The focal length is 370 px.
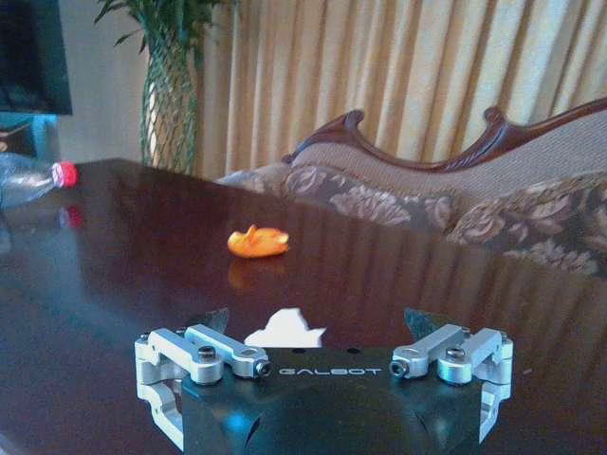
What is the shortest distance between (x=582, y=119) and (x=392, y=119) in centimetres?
96.1

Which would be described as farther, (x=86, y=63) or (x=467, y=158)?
(x=86, y=63)

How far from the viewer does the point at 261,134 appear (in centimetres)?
248.7

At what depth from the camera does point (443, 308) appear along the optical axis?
334mm

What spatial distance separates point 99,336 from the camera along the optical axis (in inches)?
10.36

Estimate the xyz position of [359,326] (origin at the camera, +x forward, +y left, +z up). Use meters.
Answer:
(0.297, -0.049, -0.078)

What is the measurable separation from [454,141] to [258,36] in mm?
1358

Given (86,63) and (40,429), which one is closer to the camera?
(40,429)

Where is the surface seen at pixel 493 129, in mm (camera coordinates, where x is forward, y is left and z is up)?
(1459, -769, 397)

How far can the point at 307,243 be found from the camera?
439 millimetres

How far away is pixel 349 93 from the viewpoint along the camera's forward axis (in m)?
2.186

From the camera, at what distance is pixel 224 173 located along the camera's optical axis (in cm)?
268.0

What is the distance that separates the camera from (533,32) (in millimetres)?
1685

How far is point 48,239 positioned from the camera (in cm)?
39.5

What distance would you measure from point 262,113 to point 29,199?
6.905ft

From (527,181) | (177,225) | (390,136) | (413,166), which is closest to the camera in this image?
(177,225)

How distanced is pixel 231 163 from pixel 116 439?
2.543m

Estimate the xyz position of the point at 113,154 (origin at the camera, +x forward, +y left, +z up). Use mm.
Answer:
(2643, 1331, 542)

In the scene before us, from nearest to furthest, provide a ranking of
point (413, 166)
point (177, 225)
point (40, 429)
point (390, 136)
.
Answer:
point (40, 429) < point (177, 225) < point (413, 166) < point (390, 136)

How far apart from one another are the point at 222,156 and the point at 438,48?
60.77 inches

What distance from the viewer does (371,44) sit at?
203.1cm

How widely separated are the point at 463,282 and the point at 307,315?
17.8cm

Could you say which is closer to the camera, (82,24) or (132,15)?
(132,15)
